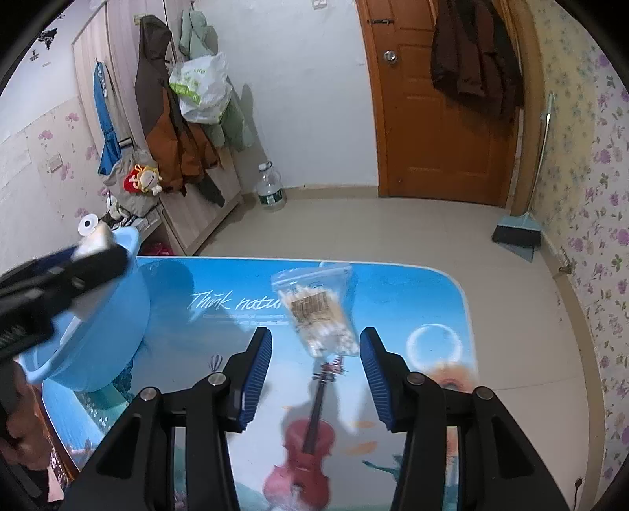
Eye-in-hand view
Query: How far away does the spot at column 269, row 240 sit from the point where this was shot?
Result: 133.0 cm
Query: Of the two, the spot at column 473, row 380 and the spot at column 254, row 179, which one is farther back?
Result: the spot at column 254, row 179
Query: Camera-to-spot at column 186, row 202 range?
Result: 114.5 cm
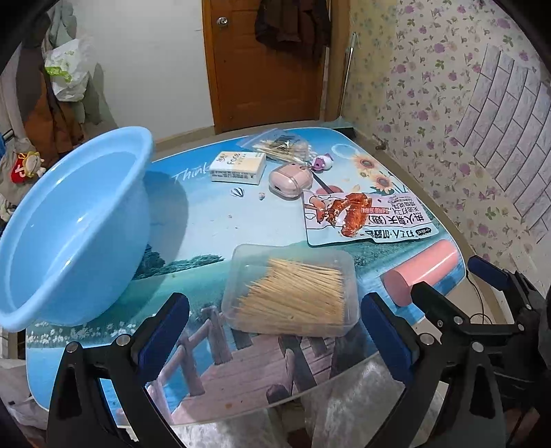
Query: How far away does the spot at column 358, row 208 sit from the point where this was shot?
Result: 21.8 cm
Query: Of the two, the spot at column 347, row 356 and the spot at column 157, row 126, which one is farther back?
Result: the spot at column 157, row 126
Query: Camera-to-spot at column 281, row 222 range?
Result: 21.6 cm
